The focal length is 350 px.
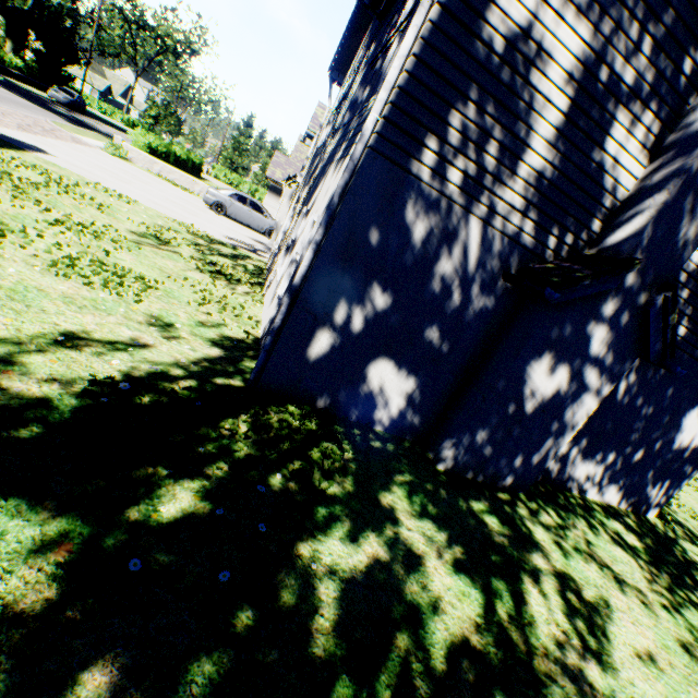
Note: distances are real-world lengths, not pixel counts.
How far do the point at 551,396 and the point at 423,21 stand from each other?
5.18 meters

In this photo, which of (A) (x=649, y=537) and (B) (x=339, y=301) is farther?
(A) (x=649, y=537)

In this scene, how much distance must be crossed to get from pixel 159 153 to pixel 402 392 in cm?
2742

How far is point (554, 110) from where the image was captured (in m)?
4.32

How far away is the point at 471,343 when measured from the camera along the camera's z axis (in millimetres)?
5496

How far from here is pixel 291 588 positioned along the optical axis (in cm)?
276

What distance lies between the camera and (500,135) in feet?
14.2

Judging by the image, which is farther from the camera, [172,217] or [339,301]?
[172,217]

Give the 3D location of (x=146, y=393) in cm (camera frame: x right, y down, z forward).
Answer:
(-229, 50, 394)

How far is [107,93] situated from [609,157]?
300 ft

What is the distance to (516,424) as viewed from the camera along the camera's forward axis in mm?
5578

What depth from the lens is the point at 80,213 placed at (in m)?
8.35

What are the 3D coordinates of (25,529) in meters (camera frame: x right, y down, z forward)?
(-2.10, 1.17, 2.27)

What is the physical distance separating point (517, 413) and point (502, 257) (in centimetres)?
242

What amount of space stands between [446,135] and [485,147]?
55cm

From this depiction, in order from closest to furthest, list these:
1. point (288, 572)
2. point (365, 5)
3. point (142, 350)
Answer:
1. point (288, 572)
2. point (142, 350)
3. point (365, 5)

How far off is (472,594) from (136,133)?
92.3ft

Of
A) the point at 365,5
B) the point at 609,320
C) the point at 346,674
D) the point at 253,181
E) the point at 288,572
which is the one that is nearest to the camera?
the point at 346,674

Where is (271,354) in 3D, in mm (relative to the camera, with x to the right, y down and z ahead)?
(-1113, 86, 4980)

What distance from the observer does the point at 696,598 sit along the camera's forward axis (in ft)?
19.5

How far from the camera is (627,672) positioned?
3.69 metres

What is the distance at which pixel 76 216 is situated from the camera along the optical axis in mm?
8031

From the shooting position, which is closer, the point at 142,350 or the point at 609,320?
the point at 142,350
